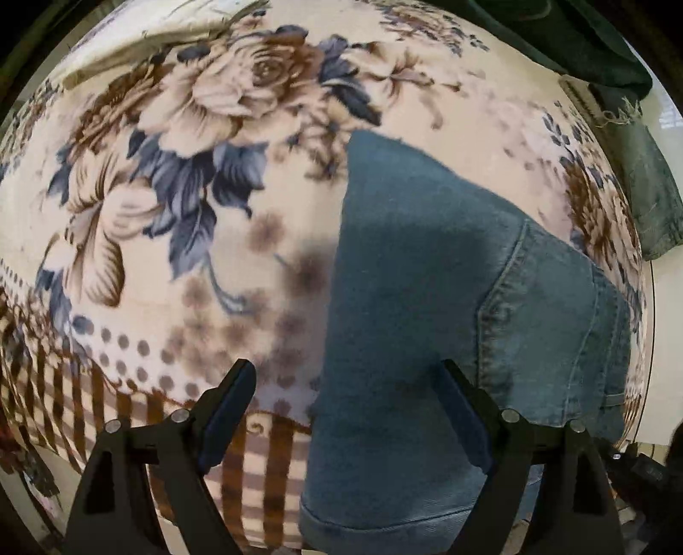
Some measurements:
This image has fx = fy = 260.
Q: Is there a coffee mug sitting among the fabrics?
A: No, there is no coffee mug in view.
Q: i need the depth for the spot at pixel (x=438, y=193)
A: In this image, the depth of the spot at pixel (x=438, y=193) is roughly 14.5 centimetres.
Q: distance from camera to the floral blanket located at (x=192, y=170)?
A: In this image, the depth of the floral blanket located at (x=192, y=170) is roughly 13.0 centimetres.
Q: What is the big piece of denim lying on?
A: A flower-patterned cloth
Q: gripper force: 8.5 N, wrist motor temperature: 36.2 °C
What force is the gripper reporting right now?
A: 8.5 N
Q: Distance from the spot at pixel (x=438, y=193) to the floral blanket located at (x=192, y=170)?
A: The straight-line distance between the floral blanket located at (x=192, y=170) and the spot at pixel (x=438, y=193) is 15.2 centimetres.
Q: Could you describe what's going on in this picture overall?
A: A wrist or hand-held camera looks down on several pieces of clothing or cloth spread over a patterned fabric. The largest piece is blue denim, with more cloth near the top edge and the right side. Two dark gripper fingers reach in from the bottom.
